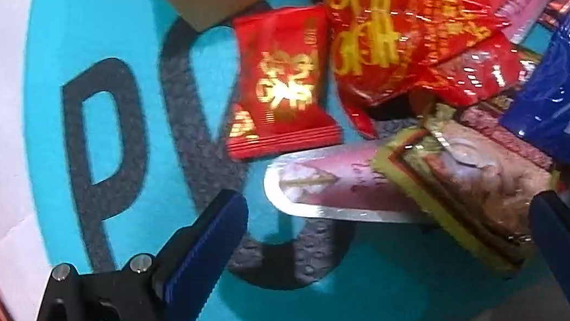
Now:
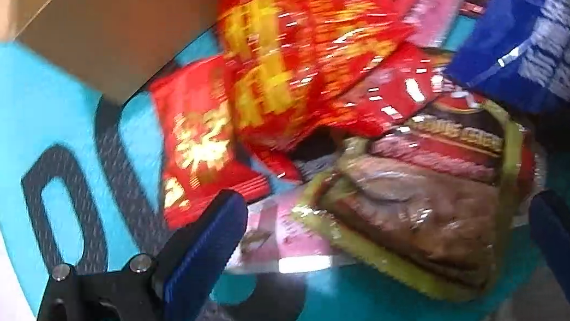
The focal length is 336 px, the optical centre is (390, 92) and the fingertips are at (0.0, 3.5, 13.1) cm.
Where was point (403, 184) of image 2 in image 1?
[480, 153]
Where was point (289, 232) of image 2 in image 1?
[359, 180]
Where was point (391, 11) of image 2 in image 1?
[487, 4]
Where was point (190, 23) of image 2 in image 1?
out of view
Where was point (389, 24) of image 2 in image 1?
[485, 14]
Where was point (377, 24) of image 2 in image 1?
[475, 11]
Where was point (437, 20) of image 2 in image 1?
[519, 22]
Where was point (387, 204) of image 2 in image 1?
[466, 167]
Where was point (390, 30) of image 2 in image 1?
[486, 18]
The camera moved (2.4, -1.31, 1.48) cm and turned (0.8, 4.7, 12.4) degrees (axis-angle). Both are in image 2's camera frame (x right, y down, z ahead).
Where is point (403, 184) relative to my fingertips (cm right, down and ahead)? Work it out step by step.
Match in image 1: (480, 153)
Lens distortion: small
With the camera's turn undone = (480, 153) rotated by (-0.8, -4.7, -12.4) degrees = (463, 139)
Shift in x = 463 - 403 = 60 px
Pixels from centre = 463 - 390 = 73 px
Depth = (focal length * move right - pixels from centre * move ahead) / shift = (336 * 2.4 - 73 * 1.48) / 60 = (806.4 - 108.04) / 60 = 698.36 / 60 = 11.6 cm
Right of the camera = (x - centre x) * depth / focal length = (403 - 390) * 11.6 / 336 = 0.4 cm
Down from the camera = (y - centre y) * depth / focal length = (184 - 92) * 11.6 / 336 = 3.2 cm
Offset = (right, down, depth) - fingertips = (0.4, 3.2, 11.6) - (0.0, 3.5, 13.1) = (0.4, -0.3, -1.5) cm
Between the fingers? yes
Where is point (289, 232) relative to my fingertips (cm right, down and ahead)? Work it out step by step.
Match in image 1: (359, 180)
Lens distortion: too large to triangulate
Depth: about 12.9 cm
Right of the camera: about -4.3 cm
Down from the camera: about 5.9 cm
Offset = (right, down, depth) - fingertips = (-4.3, 5.9, 12.9) - (0.0, 3.5, 13.1) = (-4.3, 2.4, -0.2) cm
Between the fingers? no
